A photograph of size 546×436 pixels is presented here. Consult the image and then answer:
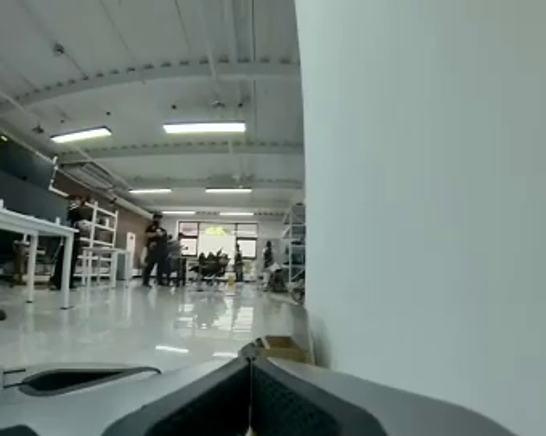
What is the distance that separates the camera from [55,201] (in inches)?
67.43

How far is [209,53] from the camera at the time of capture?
248.9cm

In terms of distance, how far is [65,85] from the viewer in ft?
8.725

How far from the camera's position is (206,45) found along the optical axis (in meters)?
2.388

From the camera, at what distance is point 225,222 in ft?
18.596

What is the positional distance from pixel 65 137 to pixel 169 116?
193.3 centimetres

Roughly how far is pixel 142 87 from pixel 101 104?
90.6 cm

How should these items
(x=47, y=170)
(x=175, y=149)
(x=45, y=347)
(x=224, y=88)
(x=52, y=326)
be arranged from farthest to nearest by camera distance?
(x=175, y=149) → (x=224, y=88) → (x=47, y=170) → (x=52, y=326) → (x=45, y=347)

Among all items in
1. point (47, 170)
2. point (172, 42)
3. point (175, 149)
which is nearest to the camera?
point (47, 170)

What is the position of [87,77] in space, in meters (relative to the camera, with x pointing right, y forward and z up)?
(-2.617, 2.675, 2.087)

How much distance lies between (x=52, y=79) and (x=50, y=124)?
4.452 feet

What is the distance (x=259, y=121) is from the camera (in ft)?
13.870

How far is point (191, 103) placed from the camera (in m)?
3.602

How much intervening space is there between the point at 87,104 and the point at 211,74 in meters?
2.315

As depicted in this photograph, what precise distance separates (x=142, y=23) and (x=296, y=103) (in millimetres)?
2489

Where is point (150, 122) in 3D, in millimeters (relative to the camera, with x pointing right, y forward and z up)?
(-2202, 3947, 1771)

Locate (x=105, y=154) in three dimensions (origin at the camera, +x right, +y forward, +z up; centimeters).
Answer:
(-360.6, 449.7, 143.3)

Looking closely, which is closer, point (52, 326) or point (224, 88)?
point (52, 326)

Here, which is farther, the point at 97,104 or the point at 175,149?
the point at 175,149

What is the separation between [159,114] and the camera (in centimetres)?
378.4

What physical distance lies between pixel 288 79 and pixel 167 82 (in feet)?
5.256

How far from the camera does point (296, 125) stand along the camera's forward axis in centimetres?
437.6
